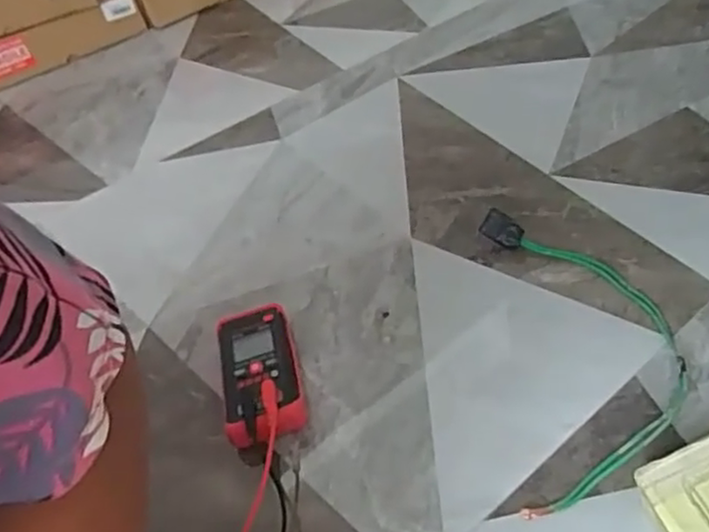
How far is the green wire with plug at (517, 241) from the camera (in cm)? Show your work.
Edge pixels: (498, 208), (543, 514)
Physical size ≈ 25.4 cm
Apparent size = √((543 - 498)² + (514 - 208)²) = 309 px
Focal length ≈ 660 px
Depth = focal length × physical size / apparent size = 660 × 25.4 / 309 = 54.3 cm
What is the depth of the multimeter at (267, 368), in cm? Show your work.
Edge pixels: (240, 313), (266, 444)
Physical size ≈ 11.0 cm
Apparent size = √((266 - 240)² + (444 - 313)²) = 134 px
Depth = focal length × physical size / apparent size = 660 × 11.0 / 134 = 54.2 cm
